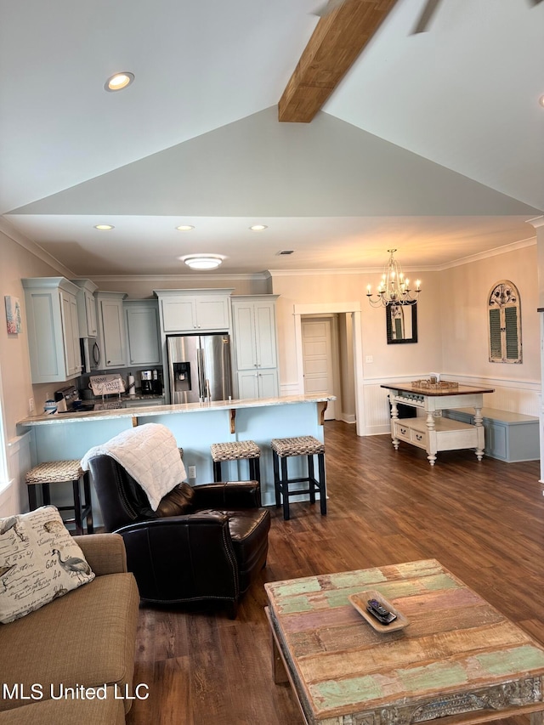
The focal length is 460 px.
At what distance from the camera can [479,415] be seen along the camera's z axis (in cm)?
534

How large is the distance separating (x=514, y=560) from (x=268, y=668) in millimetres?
1841

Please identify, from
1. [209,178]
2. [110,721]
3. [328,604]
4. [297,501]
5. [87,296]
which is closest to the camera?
[110,721]

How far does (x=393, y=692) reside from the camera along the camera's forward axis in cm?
136

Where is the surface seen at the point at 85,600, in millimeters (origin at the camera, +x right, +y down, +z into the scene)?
(-764, 975, 1876)

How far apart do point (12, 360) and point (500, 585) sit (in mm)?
3627

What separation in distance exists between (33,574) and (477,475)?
4370mm

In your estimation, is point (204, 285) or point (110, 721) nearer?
point (110, 721)

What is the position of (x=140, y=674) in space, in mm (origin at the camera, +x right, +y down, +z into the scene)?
(-605, 1438, 2111)

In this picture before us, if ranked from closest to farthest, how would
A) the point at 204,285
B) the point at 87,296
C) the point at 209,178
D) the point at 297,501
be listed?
the point at 209,178 < the point at 297,501 < the point at 87,296 < the point at 204,285

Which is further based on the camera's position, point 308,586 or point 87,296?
point 87,296

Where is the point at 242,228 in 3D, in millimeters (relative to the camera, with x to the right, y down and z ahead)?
(-263, -1206, 4113)

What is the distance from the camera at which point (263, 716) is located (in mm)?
1834

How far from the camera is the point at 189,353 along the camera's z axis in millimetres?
6125

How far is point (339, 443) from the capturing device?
265 inches

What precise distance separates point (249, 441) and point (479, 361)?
4.04 meters

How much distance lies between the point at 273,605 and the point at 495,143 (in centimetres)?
363

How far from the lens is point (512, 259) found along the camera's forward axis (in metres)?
5.70

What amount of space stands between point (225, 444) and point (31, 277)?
233 cm

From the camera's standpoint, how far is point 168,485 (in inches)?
112

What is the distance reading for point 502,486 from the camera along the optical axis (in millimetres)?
4465

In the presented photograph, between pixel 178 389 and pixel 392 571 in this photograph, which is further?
pixel 178 389

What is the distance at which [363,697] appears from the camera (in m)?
1.35
